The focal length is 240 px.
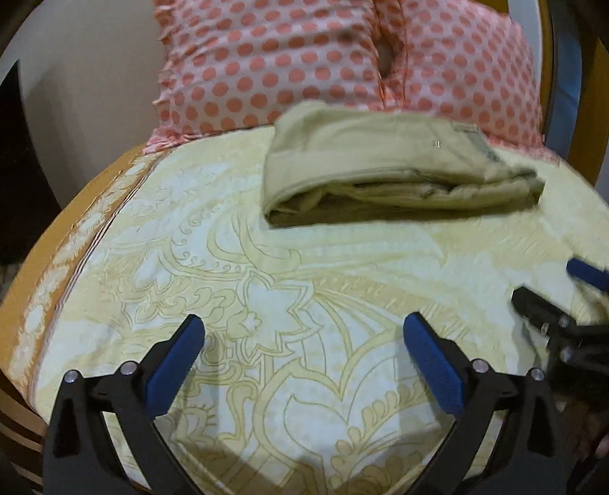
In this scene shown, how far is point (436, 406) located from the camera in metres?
0.081

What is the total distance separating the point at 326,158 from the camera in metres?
0.203

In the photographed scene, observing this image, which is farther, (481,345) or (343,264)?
(343,264)

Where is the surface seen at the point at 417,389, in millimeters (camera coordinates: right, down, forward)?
(53, 66, 89)

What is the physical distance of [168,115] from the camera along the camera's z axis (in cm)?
40.8

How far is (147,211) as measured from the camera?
218 mm

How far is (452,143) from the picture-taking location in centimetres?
26.2

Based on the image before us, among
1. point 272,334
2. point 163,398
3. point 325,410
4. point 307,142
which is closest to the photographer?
point 163,398

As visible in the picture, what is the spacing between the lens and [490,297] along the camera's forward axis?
118mm

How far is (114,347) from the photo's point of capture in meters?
0.106

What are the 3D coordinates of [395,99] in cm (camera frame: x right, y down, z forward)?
(17.9, -29.2, 38.4)

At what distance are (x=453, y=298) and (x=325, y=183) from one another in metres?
0.113

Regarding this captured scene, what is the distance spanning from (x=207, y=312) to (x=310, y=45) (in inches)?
17.30

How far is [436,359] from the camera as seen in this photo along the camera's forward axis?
0.246ft

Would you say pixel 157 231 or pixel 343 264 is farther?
pixel 157 231

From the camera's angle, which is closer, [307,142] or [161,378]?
[161,378]

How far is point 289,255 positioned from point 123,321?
12.4cm

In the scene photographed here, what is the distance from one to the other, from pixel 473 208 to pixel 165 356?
0.241 meters

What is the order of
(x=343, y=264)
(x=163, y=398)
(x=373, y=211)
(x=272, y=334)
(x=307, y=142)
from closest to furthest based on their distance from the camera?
(x=163, y=398) → (x=272, y=334) → (x=343, y=264) → (x=373, y=211) → (x=307, y=142)

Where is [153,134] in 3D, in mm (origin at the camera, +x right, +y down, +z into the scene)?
(-349, -263, 432)

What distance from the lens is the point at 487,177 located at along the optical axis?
172 millimetres

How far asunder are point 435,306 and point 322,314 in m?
0.066

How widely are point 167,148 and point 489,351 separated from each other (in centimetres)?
52.4
